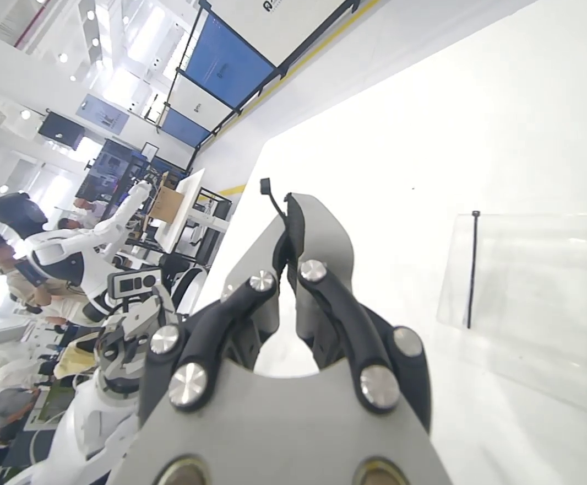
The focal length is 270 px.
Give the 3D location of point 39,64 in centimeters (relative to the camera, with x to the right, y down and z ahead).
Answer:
(-384.9, -270.3, 340.8)

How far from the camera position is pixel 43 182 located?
3.980 metres

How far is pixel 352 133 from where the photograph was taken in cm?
42.7

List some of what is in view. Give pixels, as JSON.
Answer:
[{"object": "clear sheet", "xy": [542, 280]}, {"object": "black zip tie", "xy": [267, 187]}]

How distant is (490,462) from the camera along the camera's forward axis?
0.620ft

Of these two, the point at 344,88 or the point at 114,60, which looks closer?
the point at 344,88

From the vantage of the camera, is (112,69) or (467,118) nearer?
(467,118)

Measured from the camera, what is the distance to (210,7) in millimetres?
2294

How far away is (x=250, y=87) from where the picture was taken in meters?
3.249

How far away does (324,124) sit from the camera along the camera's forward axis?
0.510 meters

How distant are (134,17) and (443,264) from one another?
602.0 centimetres

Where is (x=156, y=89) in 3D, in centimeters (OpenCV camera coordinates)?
(-255.5, -289.7, 434.0)

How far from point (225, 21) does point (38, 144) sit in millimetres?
3729

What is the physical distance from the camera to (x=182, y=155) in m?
4.882

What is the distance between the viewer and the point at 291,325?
1.282 ft

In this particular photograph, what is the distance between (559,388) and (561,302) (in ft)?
0.184

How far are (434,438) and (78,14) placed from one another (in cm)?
615.2

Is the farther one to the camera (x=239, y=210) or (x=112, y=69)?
(x=112, y=69)
